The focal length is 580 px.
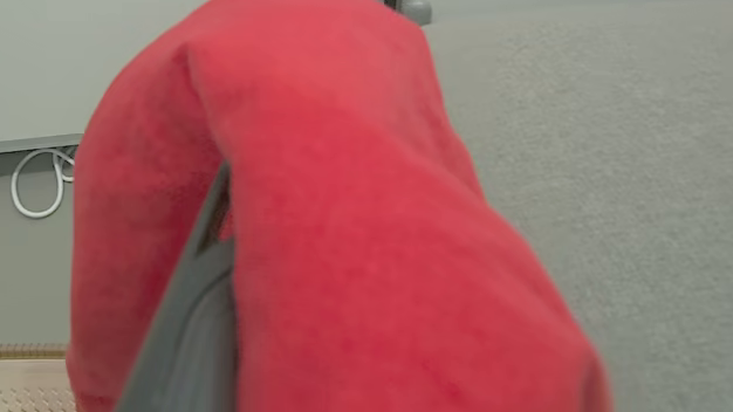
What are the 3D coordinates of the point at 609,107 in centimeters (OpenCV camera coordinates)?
(14.8, -6.2, 37.6)

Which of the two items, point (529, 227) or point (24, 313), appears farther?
point (24, 313)

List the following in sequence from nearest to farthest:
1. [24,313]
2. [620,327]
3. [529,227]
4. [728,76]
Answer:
[620,327] → [529,227] → [728,76] → [24,313]

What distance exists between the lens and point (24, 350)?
1.490ft

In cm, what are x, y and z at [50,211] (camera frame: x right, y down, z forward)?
(-45.8, 1.1, 77.9)

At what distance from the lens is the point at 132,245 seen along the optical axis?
11.4 centimetres

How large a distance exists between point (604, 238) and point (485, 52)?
19.3 centimetres

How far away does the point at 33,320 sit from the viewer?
65.4 centimetres

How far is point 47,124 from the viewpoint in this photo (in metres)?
0.762

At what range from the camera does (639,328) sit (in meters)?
0.267

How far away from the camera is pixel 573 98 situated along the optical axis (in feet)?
1.266

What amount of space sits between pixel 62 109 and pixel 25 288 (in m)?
0.253

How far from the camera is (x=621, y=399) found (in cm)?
24.8

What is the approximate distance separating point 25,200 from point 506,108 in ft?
2.380

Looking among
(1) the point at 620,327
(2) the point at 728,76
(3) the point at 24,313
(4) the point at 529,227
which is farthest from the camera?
(3) the point at 24,313

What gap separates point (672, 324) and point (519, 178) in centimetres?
10.5

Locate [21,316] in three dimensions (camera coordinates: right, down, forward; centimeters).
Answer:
(-41.9, 13.9, 65.8)

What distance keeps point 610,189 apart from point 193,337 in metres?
0.297

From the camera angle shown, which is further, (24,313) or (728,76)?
(24,313)

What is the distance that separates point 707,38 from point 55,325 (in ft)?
2.305

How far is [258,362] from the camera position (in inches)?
2.64

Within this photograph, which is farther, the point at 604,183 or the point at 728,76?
the point at 728,76

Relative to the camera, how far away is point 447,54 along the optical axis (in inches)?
17.61
